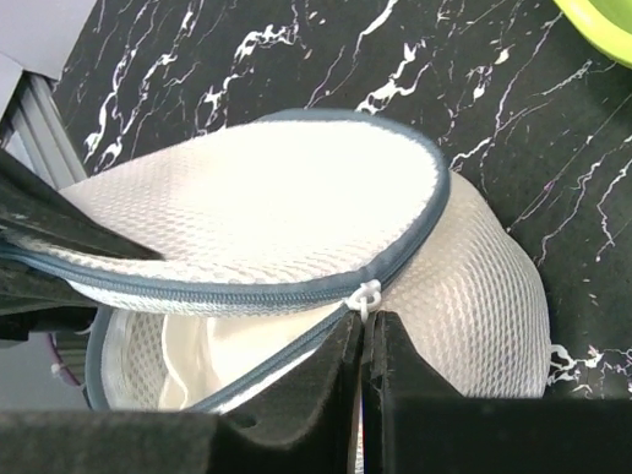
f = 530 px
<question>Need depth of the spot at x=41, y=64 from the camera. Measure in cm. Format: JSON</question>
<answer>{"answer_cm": 65.0}</answer>
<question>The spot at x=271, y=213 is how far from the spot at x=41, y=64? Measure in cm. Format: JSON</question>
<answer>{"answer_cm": 58.1}</answer>
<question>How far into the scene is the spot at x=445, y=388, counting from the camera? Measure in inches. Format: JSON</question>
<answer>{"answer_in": 3.4}</answer>
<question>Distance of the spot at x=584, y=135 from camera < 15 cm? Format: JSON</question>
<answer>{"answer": false}</answer>
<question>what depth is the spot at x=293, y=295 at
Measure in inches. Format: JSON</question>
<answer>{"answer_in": 5.8}</answer>
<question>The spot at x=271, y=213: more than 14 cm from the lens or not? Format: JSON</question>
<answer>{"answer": true}</answer>
